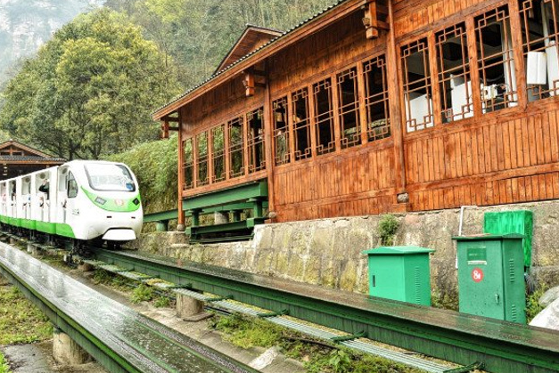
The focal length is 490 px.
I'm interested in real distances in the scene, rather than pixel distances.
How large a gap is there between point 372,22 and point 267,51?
2878mm

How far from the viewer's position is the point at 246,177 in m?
12.0

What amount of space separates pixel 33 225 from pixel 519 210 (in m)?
15.7

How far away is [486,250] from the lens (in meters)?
5.39

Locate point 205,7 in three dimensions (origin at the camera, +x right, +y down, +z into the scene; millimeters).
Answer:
(-7015, -16971, 46223)

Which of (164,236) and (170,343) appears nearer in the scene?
(170,343)

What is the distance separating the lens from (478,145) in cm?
691

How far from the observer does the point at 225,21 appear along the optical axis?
130 ft

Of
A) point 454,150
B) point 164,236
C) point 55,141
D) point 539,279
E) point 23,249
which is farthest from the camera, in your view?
point 55,141

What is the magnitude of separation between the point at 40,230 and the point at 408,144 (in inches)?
504

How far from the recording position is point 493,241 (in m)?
5.32

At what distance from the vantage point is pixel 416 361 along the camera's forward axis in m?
3.98

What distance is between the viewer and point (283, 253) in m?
9.88

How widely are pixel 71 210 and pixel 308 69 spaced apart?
724 cm

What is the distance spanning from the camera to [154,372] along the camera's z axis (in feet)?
10.9

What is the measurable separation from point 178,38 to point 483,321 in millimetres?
44480

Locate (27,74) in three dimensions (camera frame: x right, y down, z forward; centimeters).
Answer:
(-1697, -755, 3255)

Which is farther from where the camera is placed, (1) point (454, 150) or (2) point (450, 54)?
(2) point (450, 54)

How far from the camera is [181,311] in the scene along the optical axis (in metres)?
7.75

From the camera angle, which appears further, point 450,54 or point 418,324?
point 450,54

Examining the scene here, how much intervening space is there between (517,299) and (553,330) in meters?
1.68

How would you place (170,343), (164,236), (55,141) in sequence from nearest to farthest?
(170,343), (164,236), (55,141)

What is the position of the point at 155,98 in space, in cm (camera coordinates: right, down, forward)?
(-715, -509, 2802)
